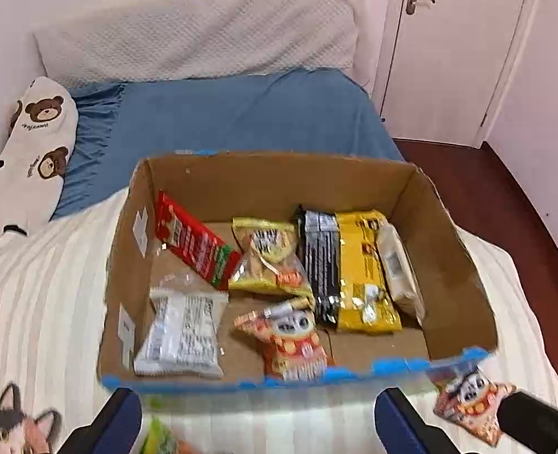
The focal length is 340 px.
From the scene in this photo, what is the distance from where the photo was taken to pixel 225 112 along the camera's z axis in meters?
1.257

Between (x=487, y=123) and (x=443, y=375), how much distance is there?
222.4cm

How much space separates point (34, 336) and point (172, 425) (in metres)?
0.193

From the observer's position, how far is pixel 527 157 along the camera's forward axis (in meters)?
1.648

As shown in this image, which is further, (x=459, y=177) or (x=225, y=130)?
(x=459, y=177)

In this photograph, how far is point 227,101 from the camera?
4.273ft

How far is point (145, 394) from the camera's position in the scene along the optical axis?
0.735 ft

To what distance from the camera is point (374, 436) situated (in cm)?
28.8

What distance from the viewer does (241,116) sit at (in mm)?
1240

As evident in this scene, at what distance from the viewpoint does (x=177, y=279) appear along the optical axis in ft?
1.226

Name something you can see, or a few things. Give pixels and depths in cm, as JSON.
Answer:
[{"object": "cardboard box", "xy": [450, 230], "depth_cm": 34.8}]

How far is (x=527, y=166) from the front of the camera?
1667 mm

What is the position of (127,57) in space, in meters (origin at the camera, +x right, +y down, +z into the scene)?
(-0.663, -0.812, 1.344)

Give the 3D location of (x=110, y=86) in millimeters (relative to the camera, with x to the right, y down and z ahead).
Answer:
(-741, -681, 1362)

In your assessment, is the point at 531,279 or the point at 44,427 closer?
the point at 44,427

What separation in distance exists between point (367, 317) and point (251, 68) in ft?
4.697

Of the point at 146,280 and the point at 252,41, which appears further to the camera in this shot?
the point at 252,41

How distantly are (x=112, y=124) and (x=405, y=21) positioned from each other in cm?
143.9
